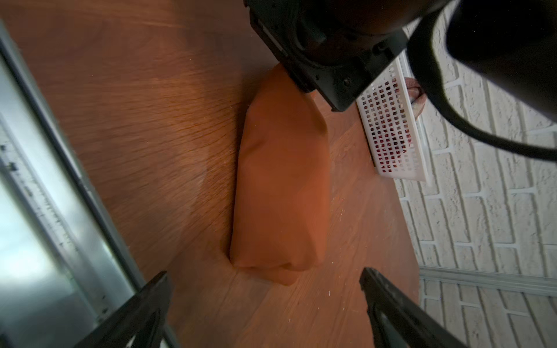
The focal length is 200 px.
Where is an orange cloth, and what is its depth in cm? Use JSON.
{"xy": [281, 207], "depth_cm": 14.8}
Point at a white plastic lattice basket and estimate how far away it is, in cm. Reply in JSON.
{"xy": [383, 102], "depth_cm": 43.7}
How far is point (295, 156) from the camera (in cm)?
15.7
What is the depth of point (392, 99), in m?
0.42
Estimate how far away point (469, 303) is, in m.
0.57
